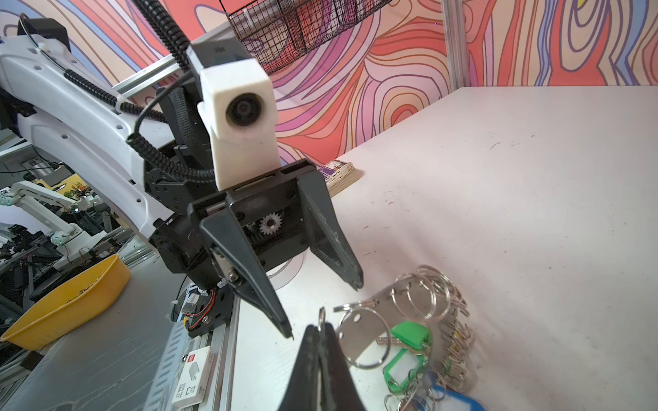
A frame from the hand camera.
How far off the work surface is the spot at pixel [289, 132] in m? about 0.111 meters
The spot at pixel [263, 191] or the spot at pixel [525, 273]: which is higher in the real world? the spot at pixel [263, 191]
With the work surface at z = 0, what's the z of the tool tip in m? about 0.154 meters
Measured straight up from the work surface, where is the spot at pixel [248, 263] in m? about 0.167 meters
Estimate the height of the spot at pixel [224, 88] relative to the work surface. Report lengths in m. about 0.246 meters
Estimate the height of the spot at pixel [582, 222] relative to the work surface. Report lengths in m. about 0.000 meters
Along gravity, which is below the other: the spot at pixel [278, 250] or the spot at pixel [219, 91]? the spot at pixel [278, 250]
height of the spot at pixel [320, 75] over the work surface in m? about 0.197 meters
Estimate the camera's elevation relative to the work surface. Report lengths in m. about 0.240 meters
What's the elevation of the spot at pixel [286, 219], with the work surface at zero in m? about 0.149 meters
